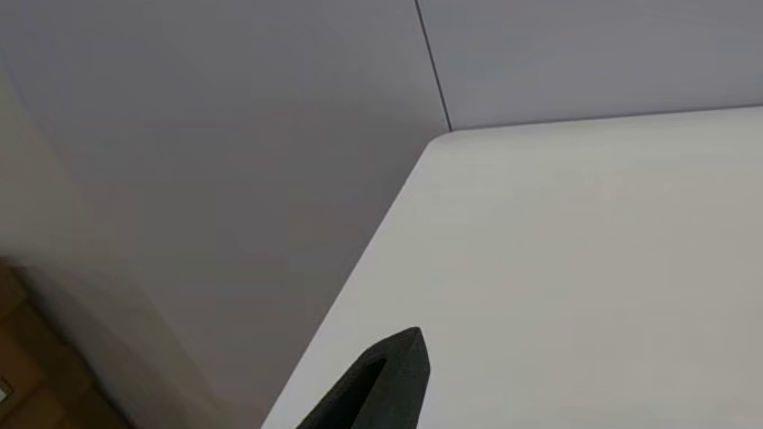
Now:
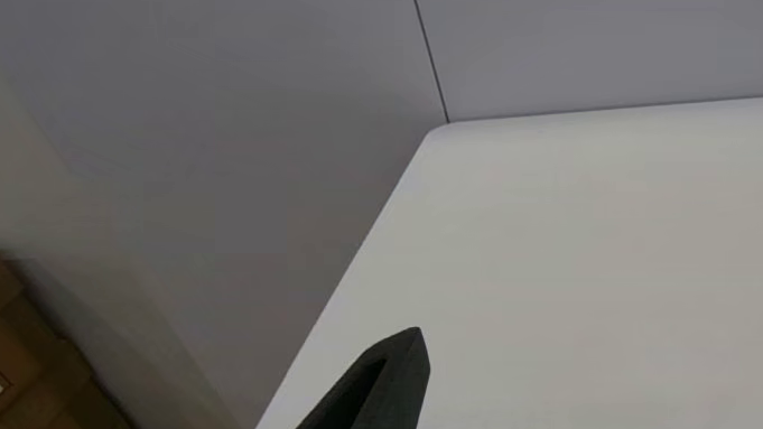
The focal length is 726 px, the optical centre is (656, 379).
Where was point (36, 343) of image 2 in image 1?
[38, 350]
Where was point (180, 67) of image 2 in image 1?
[184, 76]
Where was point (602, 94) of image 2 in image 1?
[602, 103]
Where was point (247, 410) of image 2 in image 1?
[247, 417]
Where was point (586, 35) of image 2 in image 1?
[586, 44]
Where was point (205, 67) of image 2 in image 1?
[209, 76]
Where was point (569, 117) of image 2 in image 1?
[570, 125]
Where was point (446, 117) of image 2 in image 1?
[449, 124]
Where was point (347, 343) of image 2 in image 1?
[349, 349]
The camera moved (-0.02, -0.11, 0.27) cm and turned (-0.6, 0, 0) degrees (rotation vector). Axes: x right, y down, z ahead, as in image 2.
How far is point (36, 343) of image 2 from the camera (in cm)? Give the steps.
Match in image 1: (38, 350)
Lens distortion: too large to triangulate
Estimated depth ≈ 66.5 cm
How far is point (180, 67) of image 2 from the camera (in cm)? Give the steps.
Match in image 1: (184, 76)
Lens distortion: small
Corrected for the turn = (184, 76) rotated by (0.6, 0, 0) degrees = (182, 67)
Parallax in x = 182 - 180 = 2 px, too small to triangulate
Estimated depth ≈ 63.6 cm
